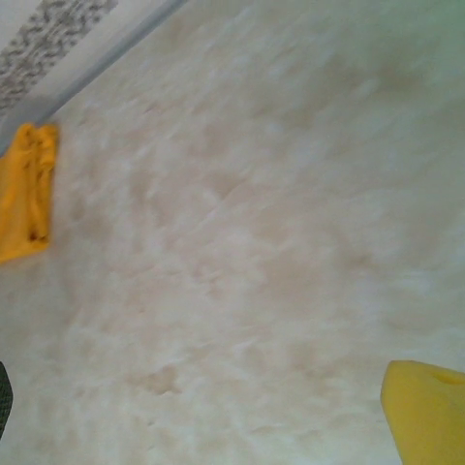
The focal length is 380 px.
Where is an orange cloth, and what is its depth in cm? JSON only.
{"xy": [15, 230], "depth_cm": 59.2}
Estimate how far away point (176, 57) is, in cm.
44.6
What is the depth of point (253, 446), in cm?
29.4
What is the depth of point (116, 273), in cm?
45.0
